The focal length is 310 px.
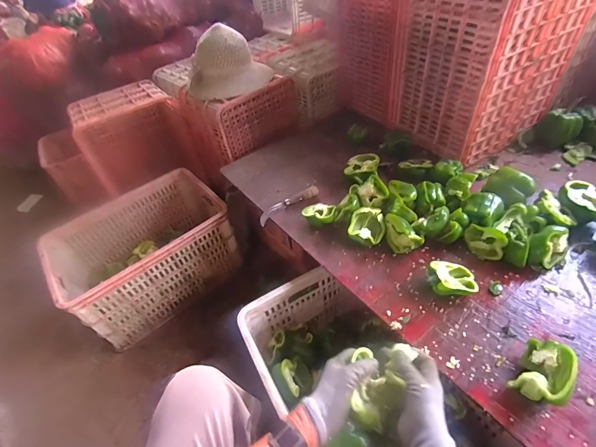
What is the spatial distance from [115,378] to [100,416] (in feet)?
0.392

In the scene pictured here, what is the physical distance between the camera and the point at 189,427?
414mm

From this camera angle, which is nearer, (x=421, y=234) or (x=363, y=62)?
(x=421, y=234)

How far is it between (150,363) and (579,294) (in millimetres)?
1243

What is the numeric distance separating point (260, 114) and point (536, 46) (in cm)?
91.5

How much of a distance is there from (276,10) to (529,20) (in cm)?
186.0

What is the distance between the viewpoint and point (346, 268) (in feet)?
2.333

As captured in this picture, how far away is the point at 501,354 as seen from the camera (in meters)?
0.543

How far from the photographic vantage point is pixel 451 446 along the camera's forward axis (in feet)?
1.228

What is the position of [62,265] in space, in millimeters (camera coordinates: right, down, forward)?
(-1118, 197, 1468)

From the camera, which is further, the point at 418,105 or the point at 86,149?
the point at 86,149

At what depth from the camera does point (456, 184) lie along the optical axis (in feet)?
2.580

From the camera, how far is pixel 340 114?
127.4cm

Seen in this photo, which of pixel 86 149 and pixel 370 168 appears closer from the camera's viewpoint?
pixel 370 168

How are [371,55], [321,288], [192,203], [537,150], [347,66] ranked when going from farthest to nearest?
[192,203] > [347,66] > [371,55] > [537,150] > [321,288]

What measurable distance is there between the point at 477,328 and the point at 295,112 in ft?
3.600

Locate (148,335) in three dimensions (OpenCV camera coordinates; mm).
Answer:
(-570, 424, 1175)

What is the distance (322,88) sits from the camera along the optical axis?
4.238ft

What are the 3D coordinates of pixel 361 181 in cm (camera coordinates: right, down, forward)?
(17.7, -11.7, 86.2)

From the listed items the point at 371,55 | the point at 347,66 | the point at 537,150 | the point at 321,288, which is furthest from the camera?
the point at 347,66

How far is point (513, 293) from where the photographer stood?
61.8 cm

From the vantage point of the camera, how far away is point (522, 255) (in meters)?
0.629

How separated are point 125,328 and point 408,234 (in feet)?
3.398
